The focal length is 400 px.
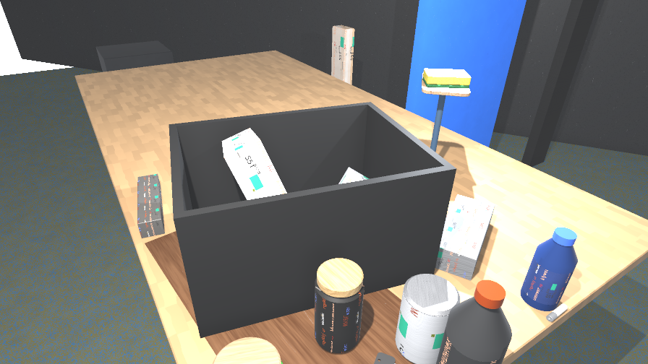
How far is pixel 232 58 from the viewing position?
1.973m

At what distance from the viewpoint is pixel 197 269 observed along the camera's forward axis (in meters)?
0.524

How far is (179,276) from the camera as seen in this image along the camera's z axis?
69.5 centimetres

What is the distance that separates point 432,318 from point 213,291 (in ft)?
0.970

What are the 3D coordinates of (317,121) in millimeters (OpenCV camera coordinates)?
(-12, -122, 799)

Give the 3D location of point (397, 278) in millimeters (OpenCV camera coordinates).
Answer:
(124, 164, 673)

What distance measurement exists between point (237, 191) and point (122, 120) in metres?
0.704

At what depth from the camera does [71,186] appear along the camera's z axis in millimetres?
2135

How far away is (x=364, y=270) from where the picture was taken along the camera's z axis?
2.084 feet

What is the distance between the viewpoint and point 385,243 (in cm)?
62.0

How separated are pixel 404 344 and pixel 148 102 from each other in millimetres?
1264

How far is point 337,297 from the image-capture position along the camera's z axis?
509 millimetres

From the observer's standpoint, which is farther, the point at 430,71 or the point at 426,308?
the point at 430,71

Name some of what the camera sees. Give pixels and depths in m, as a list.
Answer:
- battery (556, 313): 0.626 m
- sponge (446, 78): 0.826 m
- box (150, 206): 0.811 m
- bottle (477, 328): 0.431 m

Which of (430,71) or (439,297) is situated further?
(430,71)

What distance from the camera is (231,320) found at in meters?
0.591

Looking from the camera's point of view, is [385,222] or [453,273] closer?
[385,222]

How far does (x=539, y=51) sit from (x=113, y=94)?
2.424 meters
